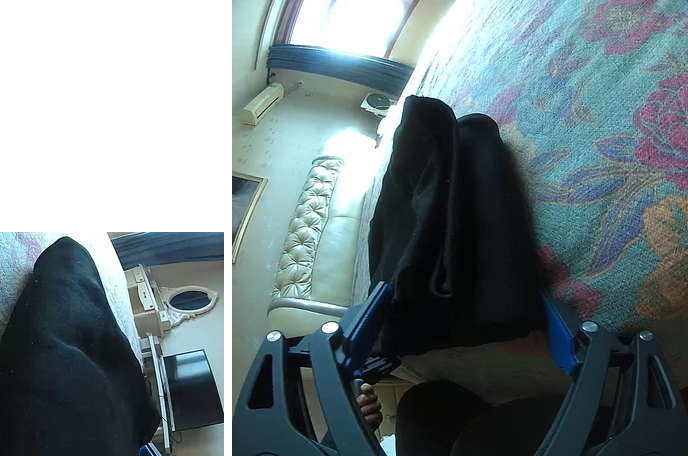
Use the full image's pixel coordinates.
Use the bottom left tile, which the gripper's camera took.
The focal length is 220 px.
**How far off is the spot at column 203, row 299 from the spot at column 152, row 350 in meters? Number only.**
1.42

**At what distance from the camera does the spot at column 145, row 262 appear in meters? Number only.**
3.28

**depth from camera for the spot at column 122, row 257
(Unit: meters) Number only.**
3.18

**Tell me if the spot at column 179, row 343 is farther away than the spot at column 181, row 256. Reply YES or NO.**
NO.

